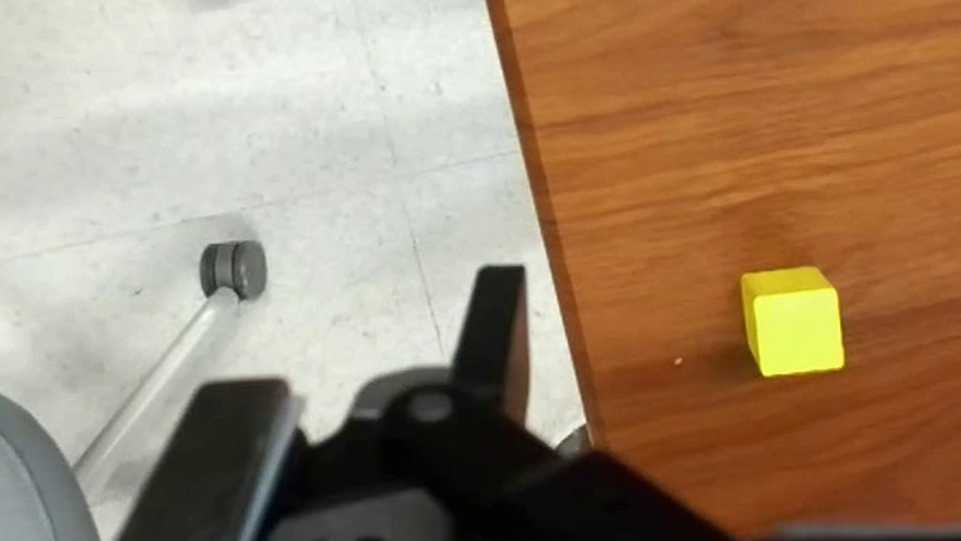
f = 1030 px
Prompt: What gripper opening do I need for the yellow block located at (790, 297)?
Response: 1.3 inches

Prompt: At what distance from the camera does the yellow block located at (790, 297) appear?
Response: 14.4 inches

